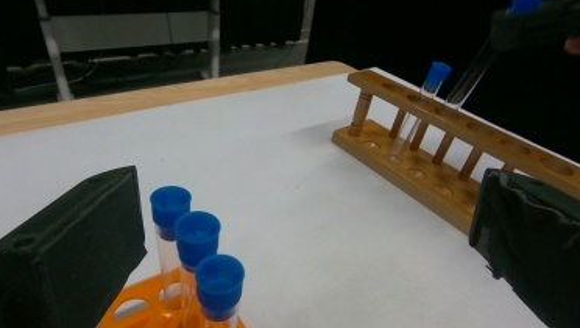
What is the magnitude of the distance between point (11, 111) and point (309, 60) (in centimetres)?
139.1

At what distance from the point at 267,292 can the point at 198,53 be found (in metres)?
2.274

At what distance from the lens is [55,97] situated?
1.578 meters

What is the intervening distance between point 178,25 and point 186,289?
5.846ft

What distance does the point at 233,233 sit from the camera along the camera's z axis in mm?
273

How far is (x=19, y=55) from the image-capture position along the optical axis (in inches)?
66.88

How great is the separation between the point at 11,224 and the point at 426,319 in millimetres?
312

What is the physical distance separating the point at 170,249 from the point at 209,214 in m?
0.033

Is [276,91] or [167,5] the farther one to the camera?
[167,5]

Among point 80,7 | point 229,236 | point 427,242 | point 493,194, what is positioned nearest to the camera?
point 493,194

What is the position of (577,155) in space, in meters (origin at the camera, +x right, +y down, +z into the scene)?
(0.702, -0.021, 0.855)

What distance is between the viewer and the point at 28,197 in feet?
0.885

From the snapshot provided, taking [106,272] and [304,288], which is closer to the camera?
[106,272]

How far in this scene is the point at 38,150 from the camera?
31.7 centimetres

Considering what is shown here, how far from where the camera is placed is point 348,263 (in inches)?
10.45

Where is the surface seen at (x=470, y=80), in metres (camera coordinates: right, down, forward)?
(0.148, -0.069, 0.284)

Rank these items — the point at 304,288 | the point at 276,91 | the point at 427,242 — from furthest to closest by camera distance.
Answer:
the point at 276,91 > the point at 427,242 > the point at 304,288

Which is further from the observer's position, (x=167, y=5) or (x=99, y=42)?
(x=167, y=5)

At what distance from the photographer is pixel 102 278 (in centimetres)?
6.8

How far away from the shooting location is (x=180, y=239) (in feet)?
0.384

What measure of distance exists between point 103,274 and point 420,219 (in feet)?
0.981

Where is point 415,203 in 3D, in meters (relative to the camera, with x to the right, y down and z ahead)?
(0.123, 0.039, 0.337)

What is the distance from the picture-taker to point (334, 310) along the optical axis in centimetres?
23.1
